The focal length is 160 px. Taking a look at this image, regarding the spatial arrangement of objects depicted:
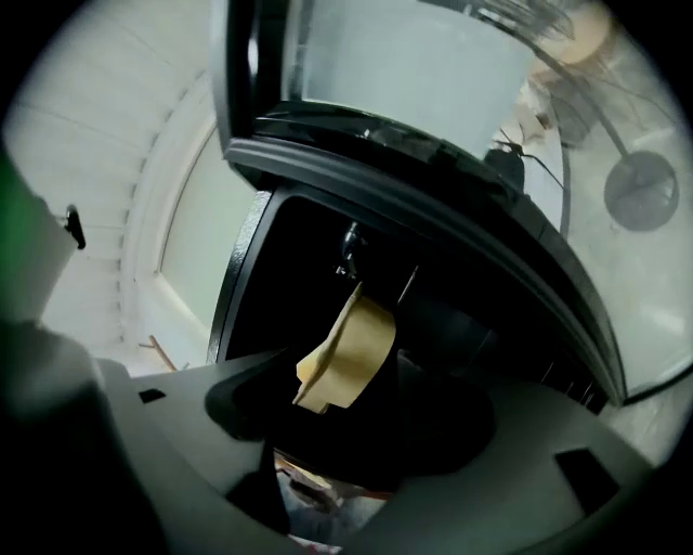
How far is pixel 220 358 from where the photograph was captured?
0.154 m

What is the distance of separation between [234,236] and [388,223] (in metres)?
1.062

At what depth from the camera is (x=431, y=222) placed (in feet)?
0.222

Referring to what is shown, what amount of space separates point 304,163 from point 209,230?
125.4 centimetres

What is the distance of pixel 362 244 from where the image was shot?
0.163 metres

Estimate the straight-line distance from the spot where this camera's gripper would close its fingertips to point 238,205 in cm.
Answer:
111.0

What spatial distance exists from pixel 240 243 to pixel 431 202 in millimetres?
159

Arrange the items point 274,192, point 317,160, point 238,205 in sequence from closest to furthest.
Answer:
1. point 317,160
2. point 274,192
3. point 238,205

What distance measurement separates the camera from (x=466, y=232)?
64 millimetres

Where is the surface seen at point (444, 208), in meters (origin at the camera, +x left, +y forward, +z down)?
(-0.043, 0.064, -0.029)

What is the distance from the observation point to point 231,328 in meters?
0.149

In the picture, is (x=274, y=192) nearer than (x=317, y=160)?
No

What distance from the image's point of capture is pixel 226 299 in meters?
0.147

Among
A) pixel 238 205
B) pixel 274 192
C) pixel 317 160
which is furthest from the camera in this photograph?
pixel 238 205

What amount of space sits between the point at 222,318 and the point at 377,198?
0.188m

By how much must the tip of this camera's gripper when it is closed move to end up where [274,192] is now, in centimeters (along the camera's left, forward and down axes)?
(5.9, 2.4, -12.5)

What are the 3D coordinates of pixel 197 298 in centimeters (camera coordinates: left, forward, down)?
(110.4, 94.2, 18.8)

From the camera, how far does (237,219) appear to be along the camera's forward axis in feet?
2.834

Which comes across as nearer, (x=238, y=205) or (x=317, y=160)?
(x=317, y=160)

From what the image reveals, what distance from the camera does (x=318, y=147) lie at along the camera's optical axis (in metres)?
0.070

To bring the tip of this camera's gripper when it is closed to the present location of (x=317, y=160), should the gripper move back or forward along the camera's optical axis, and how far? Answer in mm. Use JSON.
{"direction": "back", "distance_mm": 37}

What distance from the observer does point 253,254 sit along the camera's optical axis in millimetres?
139

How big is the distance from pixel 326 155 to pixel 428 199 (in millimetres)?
52

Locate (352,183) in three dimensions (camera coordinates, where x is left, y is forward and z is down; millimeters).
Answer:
(-2, 70, -41)

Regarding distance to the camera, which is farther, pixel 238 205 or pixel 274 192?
pixel 238 205
